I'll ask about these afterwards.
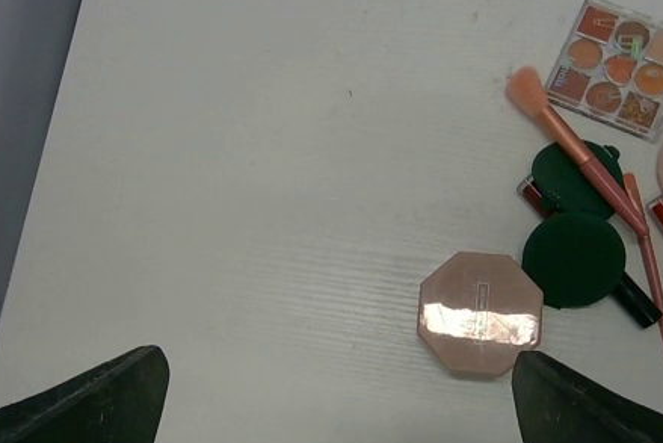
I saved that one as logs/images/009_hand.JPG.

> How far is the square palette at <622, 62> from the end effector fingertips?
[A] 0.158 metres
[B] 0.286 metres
B
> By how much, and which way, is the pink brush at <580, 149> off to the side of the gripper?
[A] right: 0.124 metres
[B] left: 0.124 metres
A
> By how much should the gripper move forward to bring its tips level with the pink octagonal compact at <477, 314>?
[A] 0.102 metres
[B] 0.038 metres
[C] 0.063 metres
A
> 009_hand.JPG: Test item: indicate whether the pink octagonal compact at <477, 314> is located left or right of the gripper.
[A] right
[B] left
A
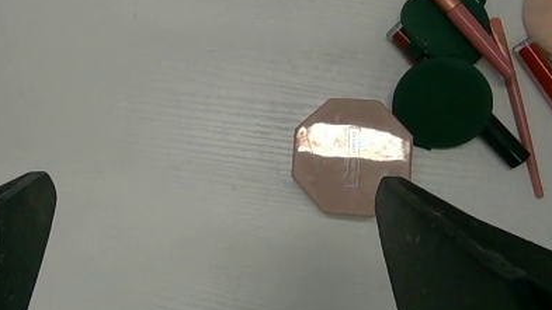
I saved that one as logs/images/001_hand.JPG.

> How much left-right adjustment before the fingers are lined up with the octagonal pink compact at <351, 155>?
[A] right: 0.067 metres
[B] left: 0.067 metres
A
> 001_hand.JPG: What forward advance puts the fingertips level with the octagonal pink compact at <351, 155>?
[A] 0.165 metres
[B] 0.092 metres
B
